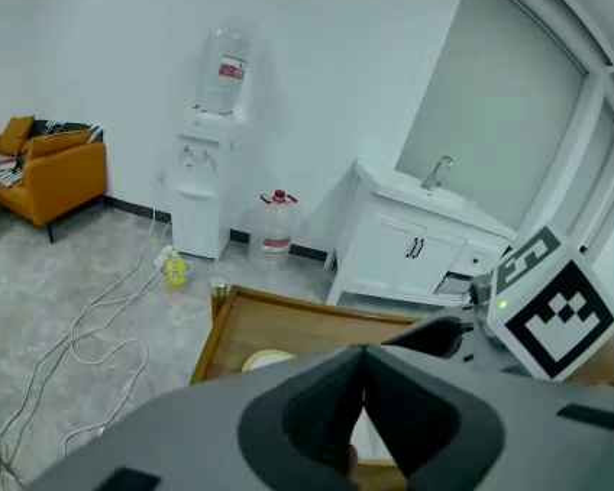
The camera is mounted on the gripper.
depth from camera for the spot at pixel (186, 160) About 1.110 m
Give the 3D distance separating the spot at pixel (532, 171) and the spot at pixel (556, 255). About 2.269 m
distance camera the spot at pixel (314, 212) About 1.498 m
